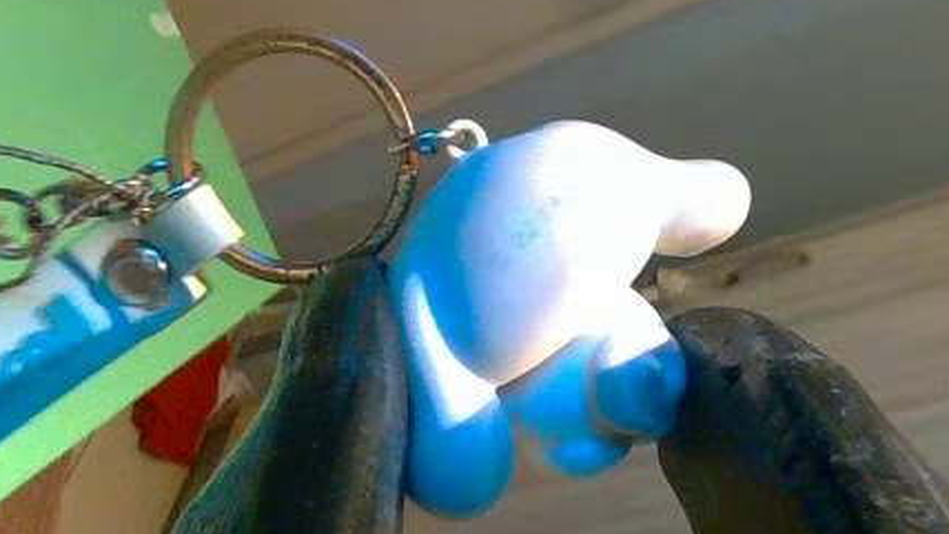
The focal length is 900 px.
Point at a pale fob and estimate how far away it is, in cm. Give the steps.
Pixel: (528, 333)
Endpoints: (470, 513), (609, 130)
Size in pixels = sqrt((609 - 470)^2 + (513 - 130)^2) = 407 px
Real size ≈ 4.6 cm
Depth = focal length * real size / size in pixels = 900 * 4.6 / 407 = 10.2 cm
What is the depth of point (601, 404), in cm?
9.2
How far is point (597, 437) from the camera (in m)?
0.09
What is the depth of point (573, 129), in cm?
10.3
